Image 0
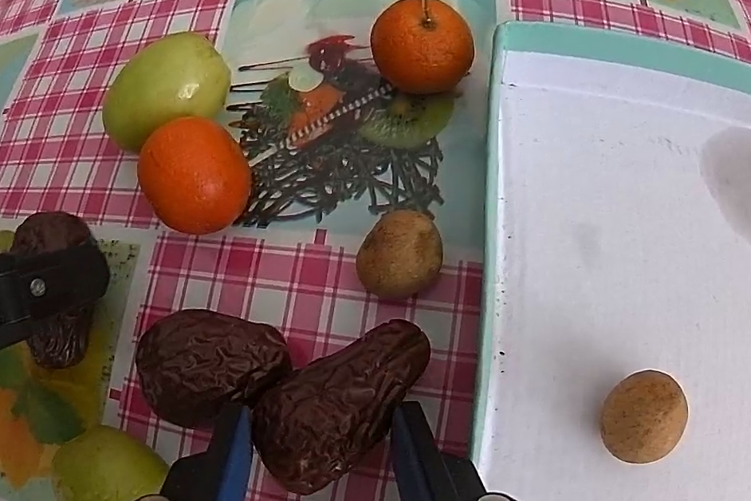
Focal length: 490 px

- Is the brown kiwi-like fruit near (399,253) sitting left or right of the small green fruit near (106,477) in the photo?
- Right
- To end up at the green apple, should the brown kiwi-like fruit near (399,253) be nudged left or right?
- Left
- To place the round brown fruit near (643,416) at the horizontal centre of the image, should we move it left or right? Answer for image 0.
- Left
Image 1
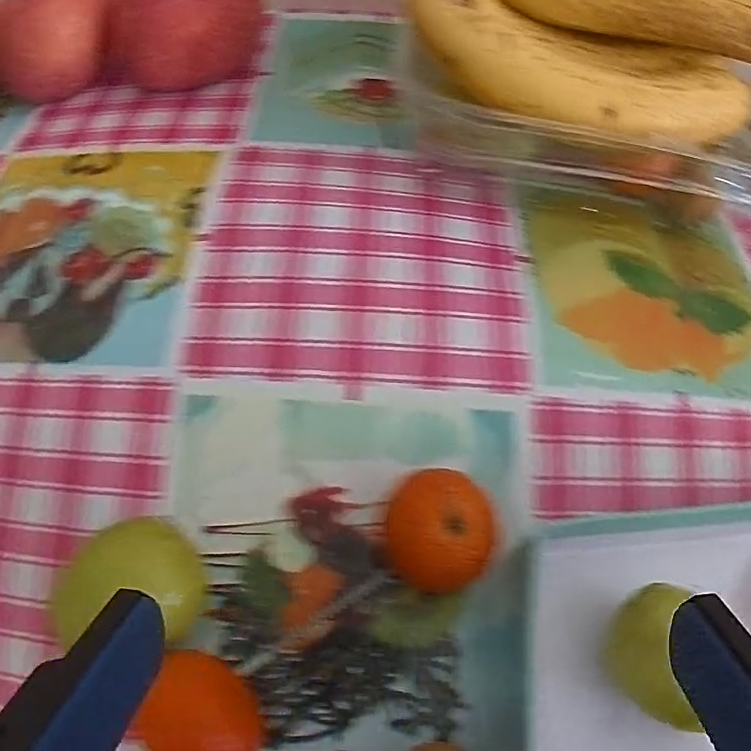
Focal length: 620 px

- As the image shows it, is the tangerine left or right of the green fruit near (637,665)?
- Left
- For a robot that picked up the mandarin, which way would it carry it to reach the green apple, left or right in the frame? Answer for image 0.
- Left
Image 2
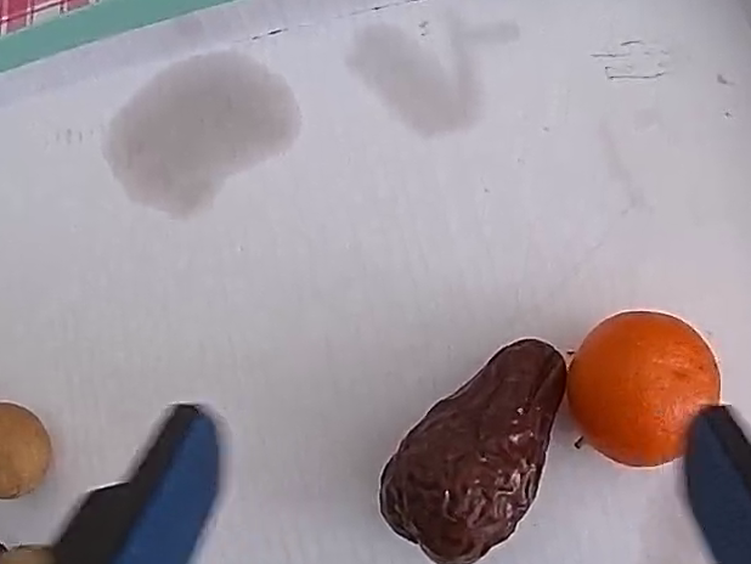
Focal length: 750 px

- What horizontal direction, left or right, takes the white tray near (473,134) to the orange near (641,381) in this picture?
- Right
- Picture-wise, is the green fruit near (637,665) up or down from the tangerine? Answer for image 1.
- Down
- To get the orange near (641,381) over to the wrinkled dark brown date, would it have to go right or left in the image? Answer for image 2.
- Left
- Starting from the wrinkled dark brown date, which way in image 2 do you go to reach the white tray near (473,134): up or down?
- Up
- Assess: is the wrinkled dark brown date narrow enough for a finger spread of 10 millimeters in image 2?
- No
